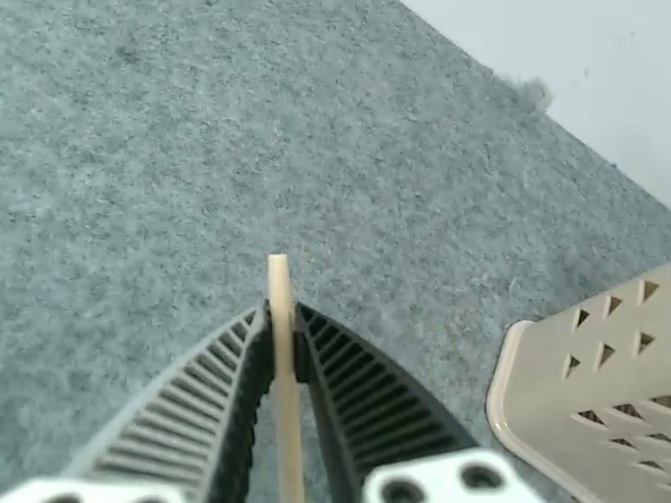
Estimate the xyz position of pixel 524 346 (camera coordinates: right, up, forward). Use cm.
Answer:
(9.3, -4.7, 25.3)

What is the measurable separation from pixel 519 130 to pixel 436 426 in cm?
31.9

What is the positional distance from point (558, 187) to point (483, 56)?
0.111 m

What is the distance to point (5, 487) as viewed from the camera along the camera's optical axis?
0.494 ft

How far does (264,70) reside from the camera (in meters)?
0.278

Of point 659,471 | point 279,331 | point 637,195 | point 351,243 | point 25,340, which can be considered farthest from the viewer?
point 637,195

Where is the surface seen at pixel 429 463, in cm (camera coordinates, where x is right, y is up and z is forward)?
(1.4, -3.2, 7.6)

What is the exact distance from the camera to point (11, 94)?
0.680 feet

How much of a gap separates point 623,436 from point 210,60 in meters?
0.251

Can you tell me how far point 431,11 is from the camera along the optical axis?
36.6 cm

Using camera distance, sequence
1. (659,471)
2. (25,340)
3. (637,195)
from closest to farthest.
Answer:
(25,340) < (659,471) < (637,195)

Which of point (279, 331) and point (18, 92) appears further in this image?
point (18, 92)

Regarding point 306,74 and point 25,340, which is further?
point 306,74

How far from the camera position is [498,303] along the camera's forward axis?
0.277 m

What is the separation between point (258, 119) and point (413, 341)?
134mm

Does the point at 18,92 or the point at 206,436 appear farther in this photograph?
the point at 18,92

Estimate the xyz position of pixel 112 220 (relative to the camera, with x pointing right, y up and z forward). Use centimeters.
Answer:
(-8.7, 1.2, 20.2)

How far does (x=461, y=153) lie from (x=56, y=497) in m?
0.294

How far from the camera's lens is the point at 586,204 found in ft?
1.177

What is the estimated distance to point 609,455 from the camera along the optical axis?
0.207 m

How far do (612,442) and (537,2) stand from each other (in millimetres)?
277

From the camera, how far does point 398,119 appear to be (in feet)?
1.016

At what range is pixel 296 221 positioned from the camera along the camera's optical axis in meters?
0.242
